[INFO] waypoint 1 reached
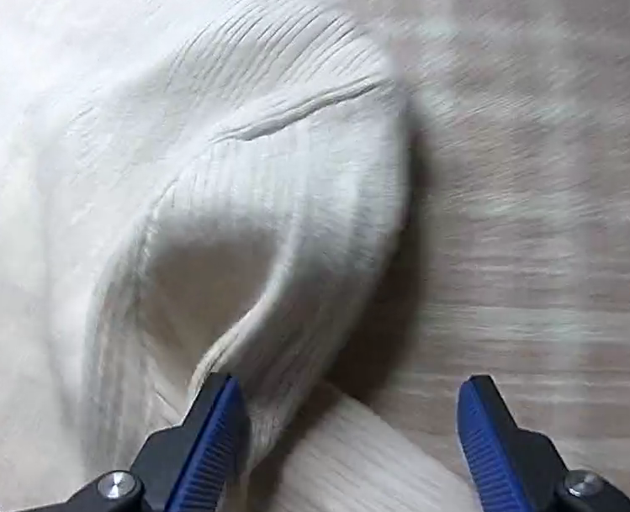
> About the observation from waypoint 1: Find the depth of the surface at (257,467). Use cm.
12.9 centimetres.
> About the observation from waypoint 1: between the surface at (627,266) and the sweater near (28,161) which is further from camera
The sweater near (28,161).
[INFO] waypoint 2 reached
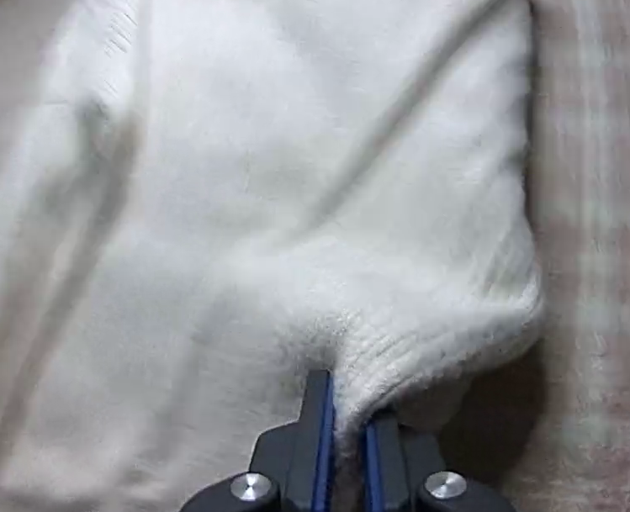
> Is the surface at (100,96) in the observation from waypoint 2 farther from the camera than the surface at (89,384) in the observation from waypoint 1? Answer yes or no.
Yes.
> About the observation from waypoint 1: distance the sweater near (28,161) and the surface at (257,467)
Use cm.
17.6 centimetres.
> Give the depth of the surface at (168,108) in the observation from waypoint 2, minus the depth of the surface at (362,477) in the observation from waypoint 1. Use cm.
12.2 centimetres.
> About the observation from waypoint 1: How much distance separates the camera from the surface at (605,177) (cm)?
16.7 centimetres.
